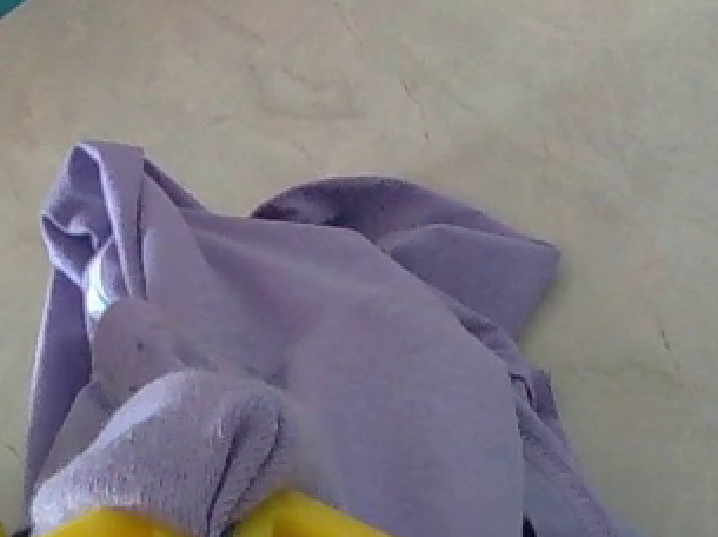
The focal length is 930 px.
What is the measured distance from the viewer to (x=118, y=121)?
52.8cm

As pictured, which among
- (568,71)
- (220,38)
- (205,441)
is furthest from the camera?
(220,38)

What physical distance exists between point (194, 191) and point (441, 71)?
14.0 centimetres

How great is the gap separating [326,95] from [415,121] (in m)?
0.06

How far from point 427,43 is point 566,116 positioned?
9.4 centimetres

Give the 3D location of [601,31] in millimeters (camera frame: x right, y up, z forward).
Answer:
(115, 115, 462)

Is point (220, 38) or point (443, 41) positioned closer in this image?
point (443, 41)

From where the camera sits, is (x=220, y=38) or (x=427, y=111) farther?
(x=220, y=38)

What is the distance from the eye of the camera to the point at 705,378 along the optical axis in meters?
0.35

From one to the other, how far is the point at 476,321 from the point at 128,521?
290 millimetres

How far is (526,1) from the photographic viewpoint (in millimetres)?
491

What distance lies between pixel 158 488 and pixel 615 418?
11.28 inches

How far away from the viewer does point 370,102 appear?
0.48 meters

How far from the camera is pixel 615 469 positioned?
33.6cm

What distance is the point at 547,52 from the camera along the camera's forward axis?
0.46 m

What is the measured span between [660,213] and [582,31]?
4.68 inches

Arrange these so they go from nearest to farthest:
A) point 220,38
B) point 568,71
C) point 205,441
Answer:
point 205,441, point 568,71, point 220,38

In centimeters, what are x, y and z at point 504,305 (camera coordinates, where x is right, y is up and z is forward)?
(5.5, -1.3, 37.6)

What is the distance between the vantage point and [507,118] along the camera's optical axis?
445 mm

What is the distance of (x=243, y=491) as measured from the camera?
0.08 metres

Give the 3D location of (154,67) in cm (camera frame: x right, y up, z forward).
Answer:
(-12.5, 12.4, 55.1)

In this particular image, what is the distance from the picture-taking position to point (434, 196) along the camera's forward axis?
391 mm
